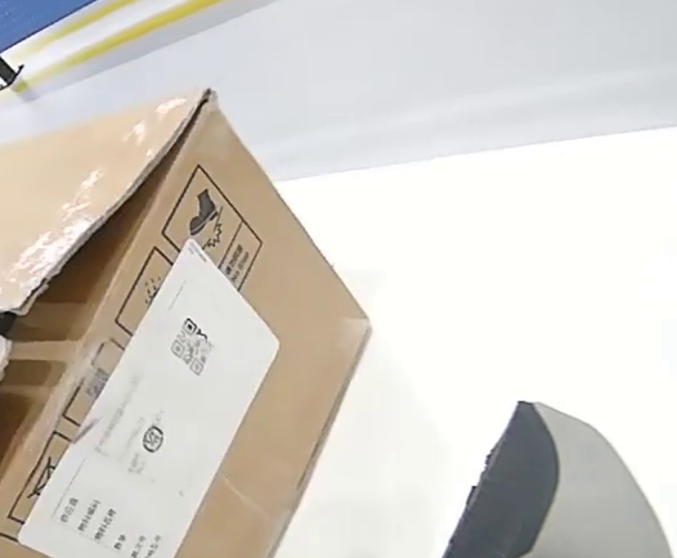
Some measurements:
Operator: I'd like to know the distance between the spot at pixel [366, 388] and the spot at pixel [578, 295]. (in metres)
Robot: roughly 0.111 metres
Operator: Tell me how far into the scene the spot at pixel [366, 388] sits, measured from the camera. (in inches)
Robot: roughly 13.3 inches
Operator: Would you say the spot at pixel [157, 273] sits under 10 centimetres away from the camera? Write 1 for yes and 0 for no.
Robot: 0
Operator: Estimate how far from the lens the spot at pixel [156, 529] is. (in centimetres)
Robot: roughly 22.7 centimetres
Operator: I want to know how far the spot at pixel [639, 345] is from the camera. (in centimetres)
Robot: roughly 29.1 centimetres
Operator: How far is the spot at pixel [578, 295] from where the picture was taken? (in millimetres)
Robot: roughly 318 millimetres
